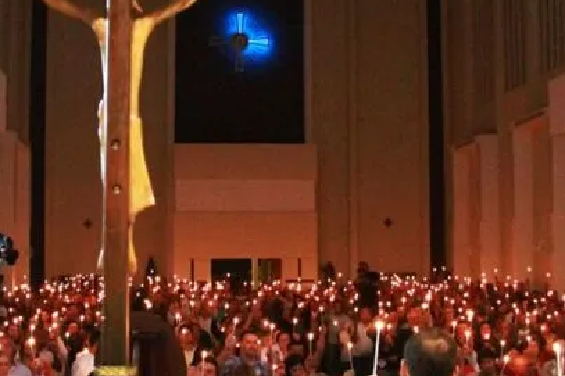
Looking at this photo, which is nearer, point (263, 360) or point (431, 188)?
point (263, 360)

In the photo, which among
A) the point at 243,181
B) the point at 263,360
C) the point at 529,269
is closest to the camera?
the point at 263,360

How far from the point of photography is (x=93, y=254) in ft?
106

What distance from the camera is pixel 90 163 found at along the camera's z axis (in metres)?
32.9

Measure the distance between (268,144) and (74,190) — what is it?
582 centimetres

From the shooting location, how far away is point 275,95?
112 feet

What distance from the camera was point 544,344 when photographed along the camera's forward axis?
1120 cm

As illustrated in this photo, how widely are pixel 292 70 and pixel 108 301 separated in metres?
31.5

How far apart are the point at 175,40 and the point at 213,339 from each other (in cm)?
2077

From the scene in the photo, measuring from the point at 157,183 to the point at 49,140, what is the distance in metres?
3.37

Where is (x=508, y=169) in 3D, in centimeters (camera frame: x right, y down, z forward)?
(563, -45, 2796)

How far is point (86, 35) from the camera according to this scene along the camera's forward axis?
107 feet

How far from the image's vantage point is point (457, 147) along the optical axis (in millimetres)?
32266

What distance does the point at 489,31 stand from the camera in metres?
30.4

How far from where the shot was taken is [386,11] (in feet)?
115

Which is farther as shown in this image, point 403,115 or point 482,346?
point 403,115

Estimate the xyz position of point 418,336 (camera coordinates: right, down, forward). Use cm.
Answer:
(52, 57, 427)

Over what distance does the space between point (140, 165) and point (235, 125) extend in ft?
101

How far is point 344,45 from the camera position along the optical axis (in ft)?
113

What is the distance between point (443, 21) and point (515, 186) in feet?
30.8

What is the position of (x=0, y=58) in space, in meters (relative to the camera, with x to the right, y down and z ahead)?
(-6.83, -3.13, 27.45)

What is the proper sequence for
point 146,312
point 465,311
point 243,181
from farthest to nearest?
1. point 243,181
2. point 465,311
3. point 146,312

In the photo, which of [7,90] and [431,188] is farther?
[431,188]
